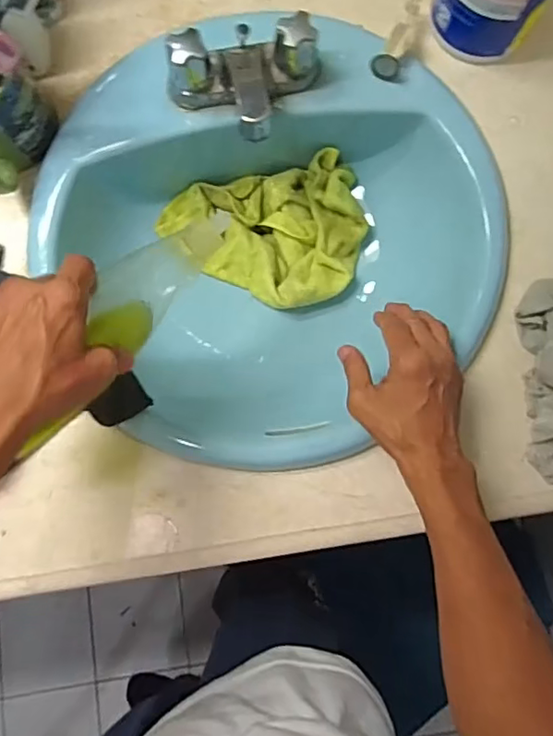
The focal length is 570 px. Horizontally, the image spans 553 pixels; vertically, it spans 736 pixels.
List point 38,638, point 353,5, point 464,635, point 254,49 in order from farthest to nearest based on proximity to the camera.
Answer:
point 38,638 > point 353,5 > point 254,49 > point 464,635

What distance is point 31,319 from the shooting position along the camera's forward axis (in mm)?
345

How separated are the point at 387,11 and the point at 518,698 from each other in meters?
0.610

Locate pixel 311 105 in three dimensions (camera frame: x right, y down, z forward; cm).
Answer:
(3.6, -26.9, 55.0)

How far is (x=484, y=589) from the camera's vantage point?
0.407m

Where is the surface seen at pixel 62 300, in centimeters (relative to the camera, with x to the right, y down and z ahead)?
(-13.5, -4.4, 35.2)

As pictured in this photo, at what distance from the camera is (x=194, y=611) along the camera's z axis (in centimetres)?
132.6

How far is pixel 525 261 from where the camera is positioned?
1.820 ft

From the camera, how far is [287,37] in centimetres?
47.8

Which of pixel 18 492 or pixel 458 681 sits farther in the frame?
pixel 18 492

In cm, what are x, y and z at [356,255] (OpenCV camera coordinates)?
(9.3, -13.3, 65.0)

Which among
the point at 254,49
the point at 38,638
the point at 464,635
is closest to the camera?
the point at 464,635

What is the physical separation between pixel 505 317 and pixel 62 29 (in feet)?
1.815

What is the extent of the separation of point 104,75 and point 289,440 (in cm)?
42.0

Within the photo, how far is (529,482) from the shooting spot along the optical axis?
53.7 centimetres

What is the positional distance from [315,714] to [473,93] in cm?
60.0

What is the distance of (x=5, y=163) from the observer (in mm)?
521

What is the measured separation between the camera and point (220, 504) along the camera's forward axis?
1.759 ft

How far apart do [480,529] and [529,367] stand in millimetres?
186

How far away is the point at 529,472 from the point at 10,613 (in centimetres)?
121.5

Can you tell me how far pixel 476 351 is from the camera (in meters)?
0.535

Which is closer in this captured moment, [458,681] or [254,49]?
[458,681]

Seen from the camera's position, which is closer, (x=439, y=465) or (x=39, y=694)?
(x=439, y=465)
